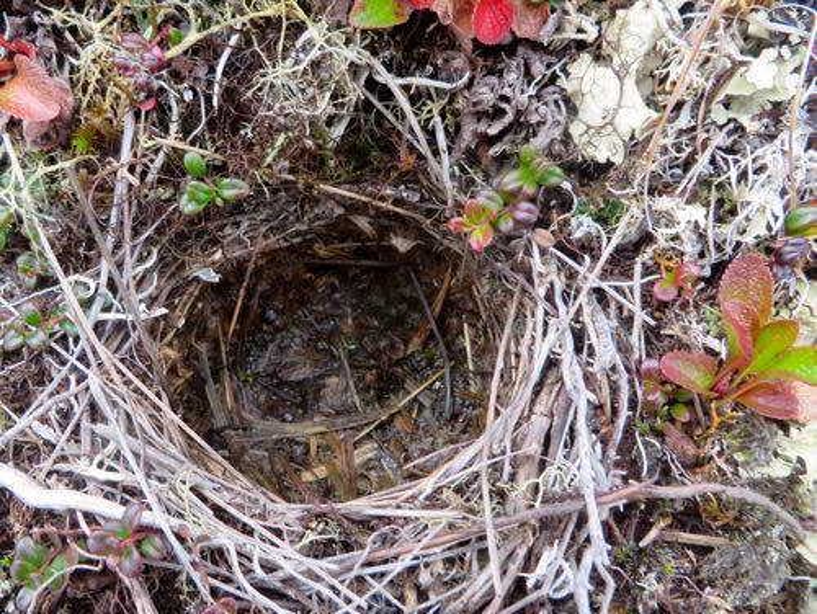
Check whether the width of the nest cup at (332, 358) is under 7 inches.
Yes.
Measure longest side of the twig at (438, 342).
Tip to tip, the twig at (438, 342) measures about 1.6 inches.
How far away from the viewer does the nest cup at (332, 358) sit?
The z-distance from the camera to the nest cup at (332, 358) is 12.3 inches.
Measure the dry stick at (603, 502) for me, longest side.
In the real world, the longest dimension of the dry stick at (603, 502) is about 3.3 inches.
